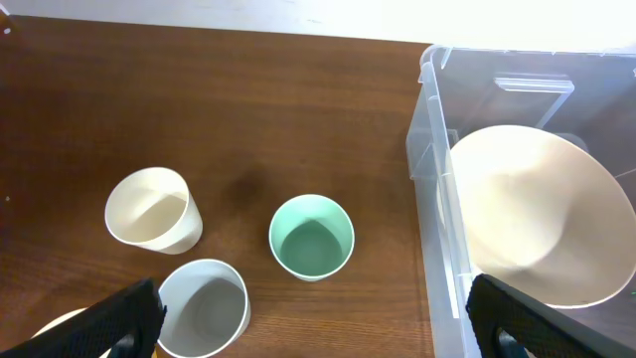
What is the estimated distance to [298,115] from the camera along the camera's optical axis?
0.455m

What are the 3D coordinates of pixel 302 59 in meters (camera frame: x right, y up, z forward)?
(-0.025, 0.190, 0.506)

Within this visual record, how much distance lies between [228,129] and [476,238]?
343 millimetres

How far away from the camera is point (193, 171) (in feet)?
1.350

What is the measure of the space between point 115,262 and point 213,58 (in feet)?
1.061

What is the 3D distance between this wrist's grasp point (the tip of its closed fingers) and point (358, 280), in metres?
0.274

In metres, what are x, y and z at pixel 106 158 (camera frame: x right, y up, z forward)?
(-0.276, 0.028, 0.418)

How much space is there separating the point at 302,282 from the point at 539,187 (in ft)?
0.977

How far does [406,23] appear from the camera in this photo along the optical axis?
0.500 meters

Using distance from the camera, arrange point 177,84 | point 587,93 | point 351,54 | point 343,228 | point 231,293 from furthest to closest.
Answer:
point 351,54
point 177,84
point 587,93
point 231,293
point 343,228

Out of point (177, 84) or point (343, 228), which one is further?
point (177, 84)

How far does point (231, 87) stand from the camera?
47.7 cm

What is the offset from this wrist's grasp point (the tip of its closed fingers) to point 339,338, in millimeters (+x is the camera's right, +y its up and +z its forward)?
(22, -128, 233)

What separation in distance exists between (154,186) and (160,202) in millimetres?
22

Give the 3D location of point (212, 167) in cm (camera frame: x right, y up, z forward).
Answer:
(-13.7, 1.6, 41.5)

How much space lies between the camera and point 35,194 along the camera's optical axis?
392 mm

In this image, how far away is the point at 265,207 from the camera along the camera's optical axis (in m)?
0.391

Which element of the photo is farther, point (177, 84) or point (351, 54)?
point (351, 54)

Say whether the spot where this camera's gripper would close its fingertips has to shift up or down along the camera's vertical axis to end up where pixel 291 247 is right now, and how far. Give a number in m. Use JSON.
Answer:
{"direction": "down", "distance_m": 0.041}

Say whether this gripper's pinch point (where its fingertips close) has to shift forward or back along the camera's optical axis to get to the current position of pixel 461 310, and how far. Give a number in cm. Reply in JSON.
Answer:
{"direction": "forward", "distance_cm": 13.0}

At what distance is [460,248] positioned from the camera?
237mm

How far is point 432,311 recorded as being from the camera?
0.337 meters

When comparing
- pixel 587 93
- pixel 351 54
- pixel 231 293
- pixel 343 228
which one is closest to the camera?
pixel 343 228

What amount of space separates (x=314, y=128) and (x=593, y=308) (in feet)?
1.253

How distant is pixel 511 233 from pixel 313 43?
0.396 meters

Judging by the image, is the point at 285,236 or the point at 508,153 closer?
the point at 285,236

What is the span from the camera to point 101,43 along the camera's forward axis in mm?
513
